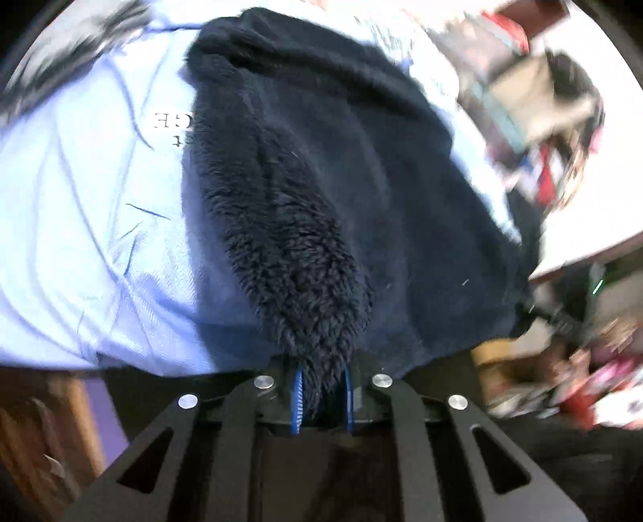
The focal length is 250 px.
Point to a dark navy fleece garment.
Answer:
[321, 168]

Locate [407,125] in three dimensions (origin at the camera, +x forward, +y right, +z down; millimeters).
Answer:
(316, 132, -228)

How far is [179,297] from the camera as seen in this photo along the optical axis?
0.482ft

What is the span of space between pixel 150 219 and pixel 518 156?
117.4cm

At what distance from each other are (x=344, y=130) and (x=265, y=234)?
21.2 centimetres

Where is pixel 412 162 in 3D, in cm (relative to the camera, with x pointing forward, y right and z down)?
(29.2, 12.2, -14.9)

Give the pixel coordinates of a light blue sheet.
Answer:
(80, 225)

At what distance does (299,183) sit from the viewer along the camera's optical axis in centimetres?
15.1

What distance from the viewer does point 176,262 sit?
15.0 cm

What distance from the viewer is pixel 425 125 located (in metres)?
0.326

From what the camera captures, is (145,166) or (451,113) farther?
(451,113)

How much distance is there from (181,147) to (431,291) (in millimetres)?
303

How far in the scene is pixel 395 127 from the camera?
12.11 inches

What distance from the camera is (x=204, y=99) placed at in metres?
0.199

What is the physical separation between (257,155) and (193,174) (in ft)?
0.216

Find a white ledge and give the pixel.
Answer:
(582, 225)

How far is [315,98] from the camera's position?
0.264m

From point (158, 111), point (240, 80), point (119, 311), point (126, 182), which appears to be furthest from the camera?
point (240, 80)

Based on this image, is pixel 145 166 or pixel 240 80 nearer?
pixel 145 166

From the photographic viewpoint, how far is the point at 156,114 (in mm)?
173
